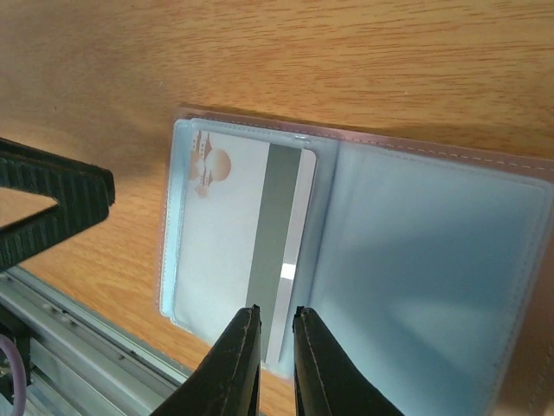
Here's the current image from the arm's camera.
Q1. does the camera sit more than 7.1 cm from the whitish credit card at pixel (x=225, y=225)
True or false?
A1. true

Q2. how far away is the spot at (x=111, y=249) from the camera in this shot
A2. 20.3 cm

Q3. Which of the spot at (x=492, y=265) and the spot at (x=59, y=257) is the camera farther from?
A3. the spot at (x=59, y=257)

